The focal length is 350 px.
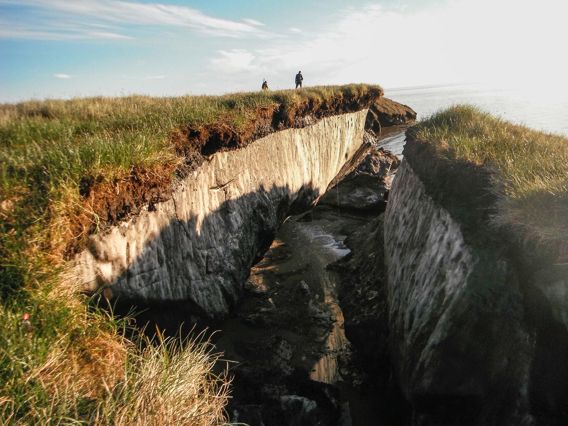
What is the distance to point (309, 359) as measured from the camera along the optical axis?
5.78m

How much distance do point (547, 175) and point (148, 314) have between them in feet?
18.4

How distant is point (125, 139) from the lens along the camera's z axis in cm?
509

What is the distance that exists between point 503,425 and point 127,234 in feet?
16.1

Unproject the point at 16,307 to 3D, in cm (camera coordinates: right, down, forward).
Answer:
(-233, 82, 305)

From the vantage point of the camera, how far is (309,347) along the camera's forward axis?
19.8 ft

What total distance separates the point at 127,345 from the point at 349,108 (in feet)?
46.0

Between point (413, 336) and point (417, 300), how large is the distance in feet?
1.59

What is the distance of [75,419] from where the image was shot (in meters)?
2.34

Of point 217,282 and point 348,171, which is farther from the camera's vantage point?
point 348,171

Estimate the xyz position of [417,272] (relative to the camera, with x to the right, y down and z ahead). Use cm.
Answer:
(193, 86, 509)

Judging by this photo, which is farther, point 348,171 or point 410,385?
point 348,171

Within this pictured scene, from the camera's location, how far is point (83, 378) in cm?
284

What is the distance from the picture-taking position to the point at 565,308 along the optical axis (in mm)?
3342

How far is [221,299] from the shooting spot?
6.62m

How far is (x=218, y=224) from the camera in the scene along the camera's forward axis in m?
7.04

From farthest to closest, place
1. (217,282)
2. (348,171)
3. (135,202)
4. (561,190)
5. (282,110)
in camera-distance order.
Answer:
(348,171), (282,110), (217,282), (135,202), (561,190)

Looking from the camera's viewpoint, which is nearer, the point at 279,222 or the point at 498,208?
the point at 498,208

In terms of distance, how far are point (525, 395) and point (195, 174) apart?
18.5 ft

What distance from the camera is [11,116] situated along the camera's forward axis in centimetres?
575

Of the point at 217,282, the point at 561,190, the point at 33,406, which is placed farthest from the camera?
the point at 217,282

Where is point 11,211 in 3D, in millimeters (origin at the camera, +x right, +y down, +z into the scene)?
(-2746, -15, 3533)

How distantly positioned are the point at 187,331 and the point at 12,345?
10.9 ft
